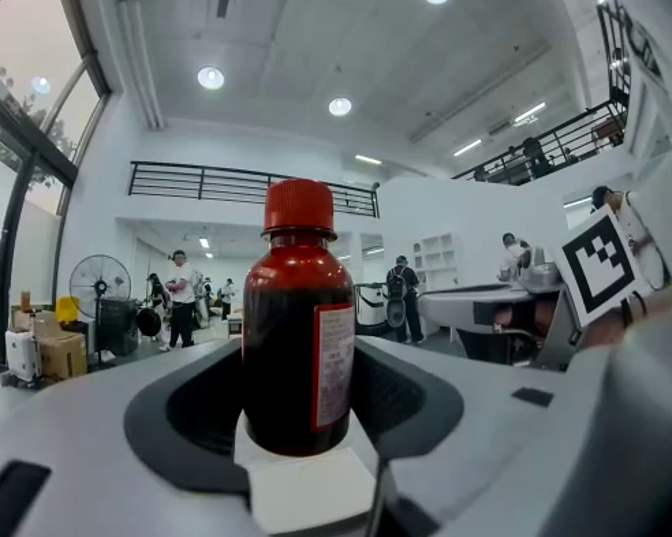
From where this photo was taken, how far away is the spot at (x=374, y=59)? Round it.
Roughly 3.1 meters
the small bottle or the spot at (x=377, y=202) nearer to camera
The small bottle
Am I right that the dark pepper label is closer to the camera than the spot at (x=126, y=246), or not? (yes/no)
No dark pepper label in view
